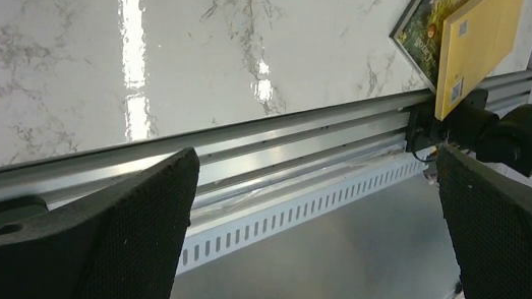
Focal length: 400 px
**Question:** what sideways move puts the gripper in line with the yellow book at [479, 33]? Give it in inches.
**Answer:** right: 8.3 inches

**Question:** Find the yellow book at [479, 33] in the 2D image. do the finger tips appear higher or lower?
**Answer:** lower

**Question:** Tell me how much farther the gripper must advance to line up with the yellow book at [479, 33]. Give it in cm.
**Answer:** ~32.0 centimeters

